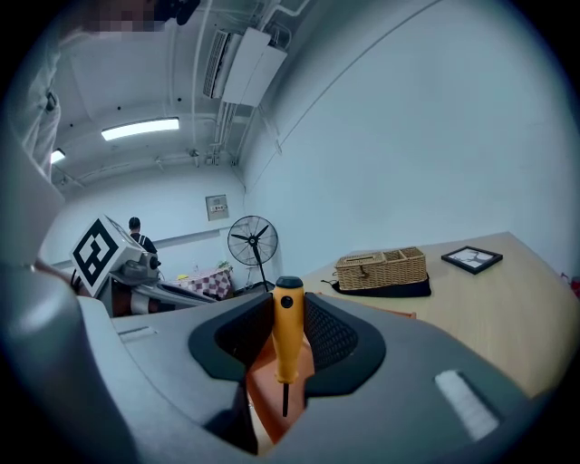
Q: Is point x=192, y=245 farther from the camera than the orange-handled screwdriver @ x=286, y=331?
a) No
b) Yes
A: b) Yes
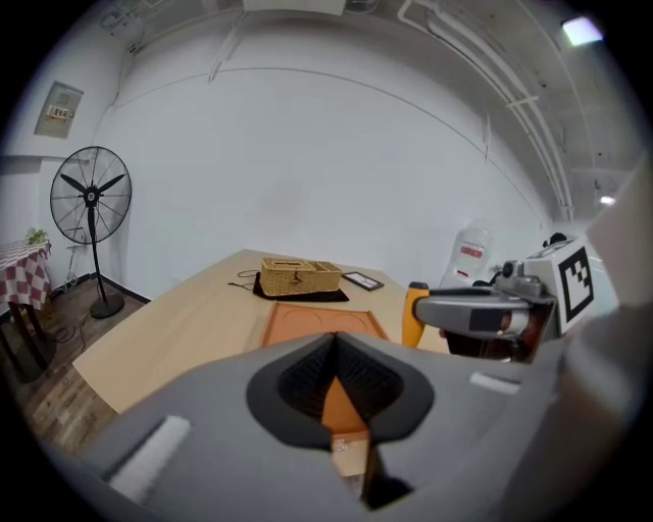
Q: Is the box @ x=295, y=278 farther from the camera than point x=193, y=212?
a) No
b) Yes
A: a) No
